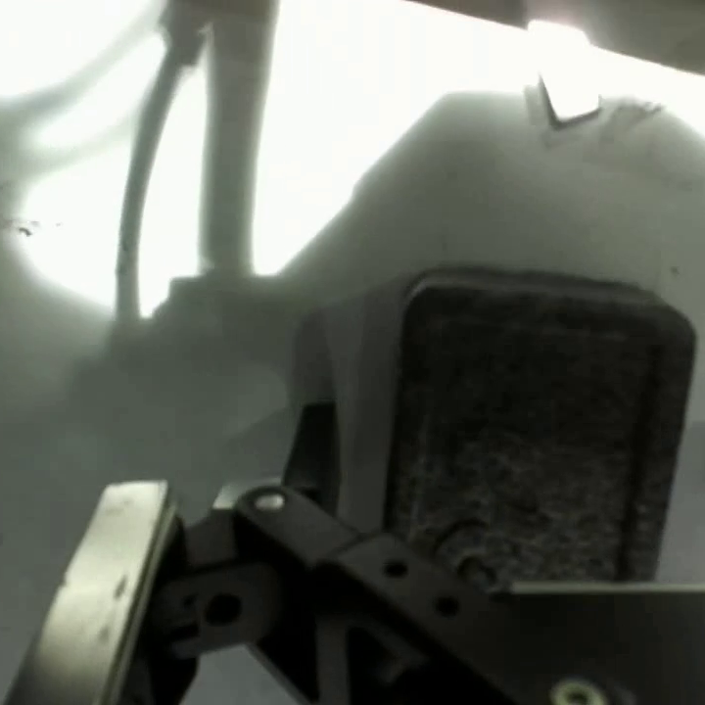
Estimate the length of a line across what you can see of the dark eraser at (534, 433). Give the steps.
True span ~ 5.7 cm
Opposite edges: (393, 418), (677, 449)
Span in the image = sqrt((677 - 393)**2 + (449 - 418)**2) = 286 px
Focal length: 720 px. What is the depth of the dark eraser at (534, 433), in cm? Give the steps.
Depth = focal length * true span / span in the image = 720 * 5.7 / 286 = 14.3 cm
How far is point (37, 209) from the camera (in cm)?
16.1
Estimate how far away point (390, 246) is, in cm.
15.2
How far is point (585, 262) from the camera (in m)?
0.15
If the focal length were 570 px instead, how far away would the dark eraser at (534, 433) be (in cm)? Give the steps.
Depth = focal length * true span / span in the image = 570 * 5.7 / 286 = 11.4 cm
